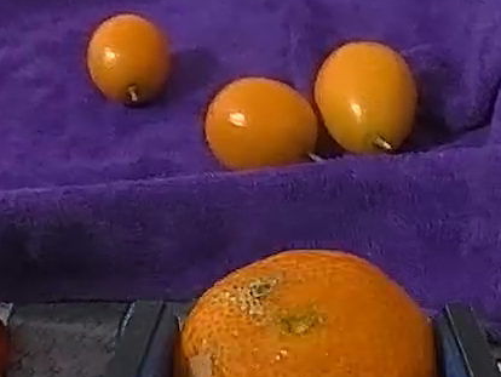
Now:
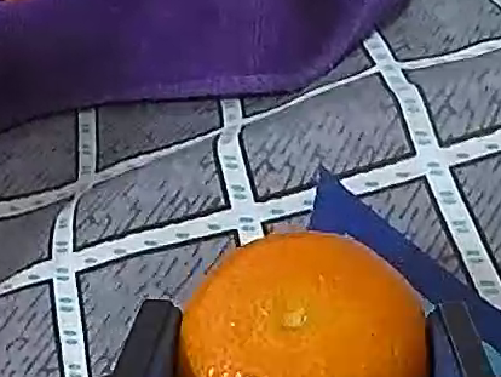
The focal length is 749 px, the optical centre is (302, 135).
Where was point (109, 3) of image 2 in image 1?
[337, 200]
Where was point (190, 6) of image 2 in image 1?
[432, 226]
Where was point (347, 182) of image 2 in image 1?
out of view
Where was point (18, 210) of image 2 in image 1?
out of view
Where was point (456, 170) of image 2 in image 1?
out of view
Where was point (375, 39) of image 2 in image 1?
out of view
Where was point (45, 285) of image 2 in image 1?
out of view
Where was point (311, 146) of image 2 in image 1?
out of view
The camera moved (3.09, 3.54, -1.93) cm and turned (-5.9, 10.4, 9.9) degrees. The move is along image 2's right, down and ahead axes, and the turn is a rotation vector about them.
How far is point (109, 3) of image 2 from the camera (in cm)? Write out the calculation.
Same point in image 1: (337, 200)
Lens distortion: too large to triangulate
Estimated depth: about 19.9 cm
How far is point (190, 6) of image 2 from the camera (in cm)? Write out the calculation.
Same point in image 1: (432, 226)
Lens distortion: small
Without the rotation = (432, 226) rotated by (5.9, -10.4, -9.9) degrees = (302, 136)
Parallax in y = 136 - 6 = 130 px
Pixels from centre = 136 - 135 = 1 px
Depth = (focal length * move down - pixels from centre * move ahead) / parallax = (749 * 3.54 - 1 * (-1.93)) / 130 = (2651.46 - (-1.93)) / 130 = 2653.39 / 130 = 20.4 cm
